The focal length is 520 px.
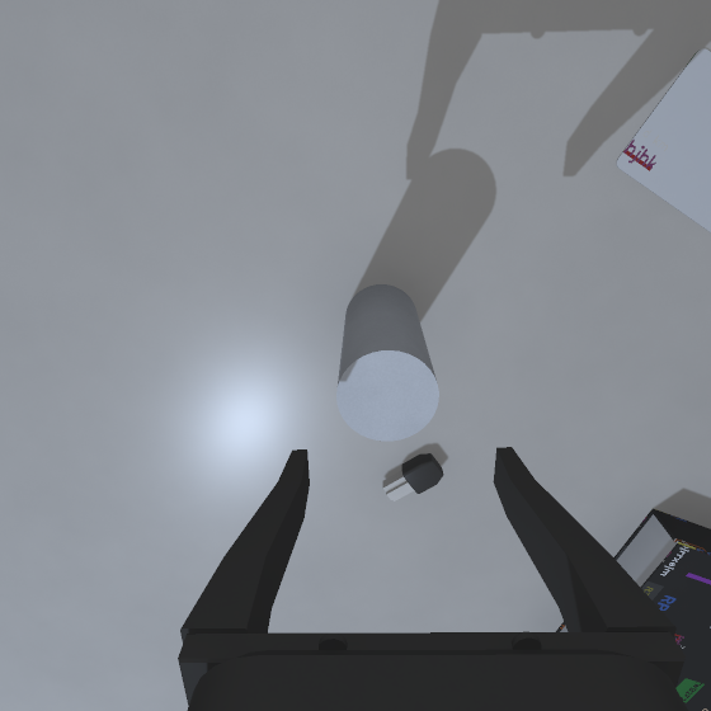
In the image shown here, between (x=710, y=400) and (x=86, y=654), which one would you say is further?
(x=86, y=654)

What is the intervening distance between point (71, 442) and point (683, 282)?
34.0cm

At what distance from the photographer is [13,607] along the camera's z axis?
1.154 ft

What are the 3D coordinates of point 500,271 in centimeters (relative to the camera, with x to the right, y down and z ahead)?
(7.2, -4.2, 25.4)

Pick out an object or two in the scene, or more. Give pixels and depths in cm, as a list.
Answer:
- plug (414, 476): 28.9 cm
- cylinder (385, 367): 18.1 cm

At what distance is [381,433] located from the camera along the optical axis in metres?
0.192

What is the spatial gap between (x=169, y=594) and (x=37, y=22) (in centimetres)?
32.6

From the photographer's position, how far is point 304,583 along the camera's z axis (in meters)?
0.338

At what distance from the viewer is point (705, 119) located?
0.225 metres

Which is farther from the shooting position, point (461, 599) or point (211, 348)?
point (461, 599)

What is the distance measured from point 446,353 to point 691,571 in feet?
0.618

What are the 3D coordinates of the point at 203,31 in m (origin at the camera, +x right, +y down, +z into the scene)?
(-0.064, -0.136, 0.216)

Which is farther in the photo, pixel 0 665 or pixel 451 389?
pixel 0 665

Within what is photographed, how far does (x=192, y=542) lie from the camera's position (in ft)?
1.070

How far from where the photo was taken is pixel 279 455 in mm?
299

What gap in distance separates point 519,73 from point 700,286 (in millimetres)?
137

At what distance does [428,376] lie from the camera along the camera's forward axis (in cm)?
18.2

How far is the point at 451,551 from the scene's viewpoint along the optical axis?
32.5 cm
